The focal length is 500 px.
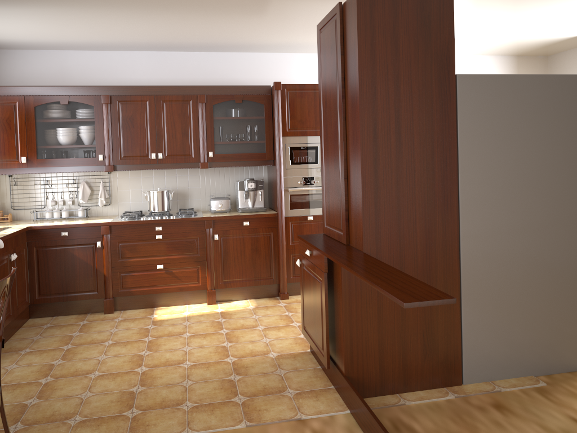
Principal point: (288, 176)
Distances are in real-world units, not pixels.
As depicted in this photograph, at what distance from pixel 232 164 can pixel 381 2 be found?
2474 mm

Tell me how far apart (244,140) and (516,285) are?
274 cm

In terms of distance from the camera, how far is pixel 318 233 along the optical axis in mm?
4808

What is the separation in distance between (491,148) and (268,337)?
206 cm

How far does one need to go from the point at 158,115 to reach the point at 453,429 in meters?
3.47

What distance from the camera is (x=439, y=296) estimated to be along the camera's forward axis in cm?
178

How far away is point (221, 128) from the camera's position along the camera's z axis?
15.5 feet

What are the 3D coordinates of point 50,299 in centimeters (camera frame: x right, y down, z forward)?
(-207, 107, 433)

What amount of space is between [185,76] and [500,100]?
3245 millimetres

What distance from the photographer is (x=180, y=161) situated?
4644mm

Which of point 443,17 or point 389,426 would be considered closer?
point 389,426

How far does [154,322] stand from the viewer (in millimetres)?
4124

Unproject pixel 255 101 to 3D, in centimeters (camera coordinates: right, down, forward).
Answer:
(-32, -72, 477)

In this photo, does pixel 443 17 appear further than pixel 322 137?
No

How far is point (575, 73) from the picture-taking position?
5.52 m

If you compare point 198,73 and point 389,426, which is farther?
point 198,73

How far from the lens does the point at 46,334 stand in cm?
392

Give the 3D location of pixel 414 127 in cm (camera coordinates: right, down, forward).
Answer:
(69, -27, 272)

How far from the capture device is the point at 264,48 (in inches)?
199

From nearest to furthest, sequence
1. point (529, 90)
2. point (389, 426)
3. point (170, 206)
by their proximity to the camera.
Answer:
1. point (389, 426)
2. point (529, 90)
3. point (170, 206)

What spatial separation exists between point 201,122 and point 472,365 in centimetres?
304

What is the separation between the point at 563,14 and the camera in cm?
414

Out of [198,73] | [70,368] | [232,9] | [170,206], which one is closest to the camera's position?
[70,368]
